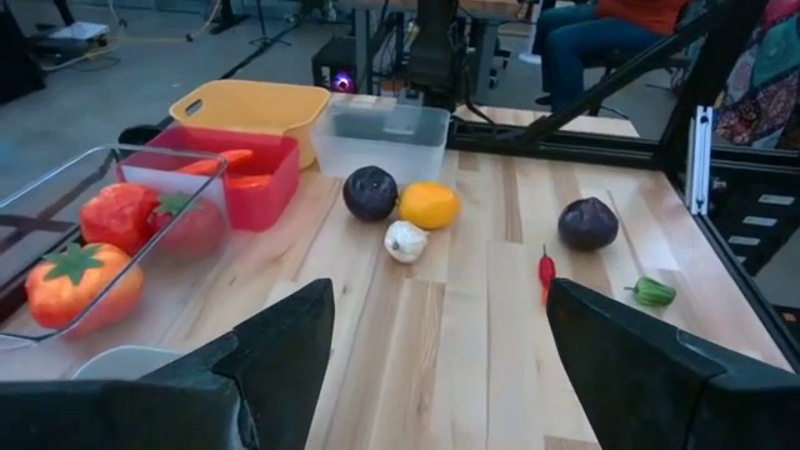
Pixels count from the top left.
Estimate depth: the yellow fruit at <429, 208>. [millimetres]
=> The yellow fruit at <429, 208> sits about 474 millimetres away.
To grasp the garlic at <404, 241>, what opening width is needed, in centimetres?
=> 4.3 centimetres or so.
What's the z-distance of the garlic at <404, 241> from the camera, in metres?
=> It's 0.434 metres away.
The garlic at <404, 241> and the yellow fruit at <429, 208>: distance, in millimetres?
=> About 63 millimetres, straight-line.
